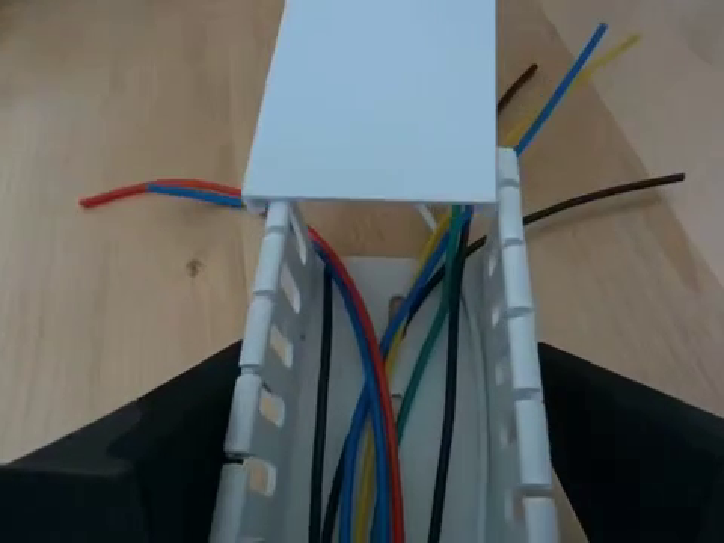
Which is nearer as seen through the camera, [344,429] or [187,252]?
[344,429]

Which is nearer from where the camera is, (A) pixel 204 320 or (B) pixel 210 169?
(A) pixel 204 320

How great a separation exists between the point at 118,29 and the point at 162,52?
3.0 centimetres

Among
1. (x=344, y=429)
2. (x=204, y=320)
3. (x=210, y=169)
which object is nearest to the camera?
(x=344, y=429)

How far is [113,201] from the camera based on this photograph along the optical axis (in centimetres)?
16.5

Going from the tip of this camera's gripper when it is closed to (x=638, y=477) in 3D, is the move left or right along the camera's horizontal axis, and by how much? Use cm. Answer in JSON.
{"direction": "right", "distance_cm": 3.3}

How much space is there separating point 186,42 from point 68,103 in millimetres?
54

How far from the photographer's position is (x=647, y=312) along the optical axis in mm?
132

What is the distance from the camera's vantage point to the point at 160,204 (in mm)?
163

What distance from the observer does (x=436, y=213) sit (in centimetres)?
15.1

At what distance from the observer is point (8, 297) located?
5.86 inches

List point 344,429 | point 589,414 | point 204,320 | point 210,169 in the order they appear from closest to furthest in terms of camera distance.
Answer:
1. point 589,414
2. point 344,429
3. point 204,320
4. point 210,169

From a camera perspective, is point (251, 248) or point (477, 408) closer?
point (477, 408)

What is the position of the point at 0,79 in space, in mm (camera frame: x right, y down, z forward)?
(-154, -82, 203)

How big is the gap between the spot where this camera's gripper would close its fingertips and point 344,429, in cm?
2.5

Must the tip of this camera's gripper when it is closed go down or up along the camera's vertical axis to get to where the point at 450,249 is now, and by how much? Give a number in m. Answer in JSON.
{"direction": "up", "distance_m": 0.026}

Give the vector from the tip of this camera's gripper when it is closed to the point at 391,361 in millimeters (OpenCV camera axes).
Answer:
(-1, 3, 17)

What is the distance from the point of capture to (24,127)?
187 millimetres

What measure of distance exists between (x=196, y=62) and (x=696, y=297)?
0.195 meters

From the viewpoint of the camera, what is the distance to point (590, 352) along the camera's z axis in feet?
0.420

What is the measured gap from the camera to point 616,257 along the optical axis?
141 mm

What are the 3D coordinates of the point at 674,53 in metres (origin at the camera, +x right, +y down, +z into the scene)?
(0.116, -0.080, 0.181)

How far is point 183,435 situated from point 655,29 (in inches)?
8.54

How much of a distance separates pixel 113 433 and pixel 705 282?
0.483 feet

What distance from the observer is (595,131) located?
16.5cm

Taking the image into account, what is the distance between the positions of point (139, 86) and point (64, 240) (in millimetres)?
74

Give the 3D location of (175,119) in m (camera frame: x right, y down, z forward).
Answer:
(-0.070, -0.057, 0.183)
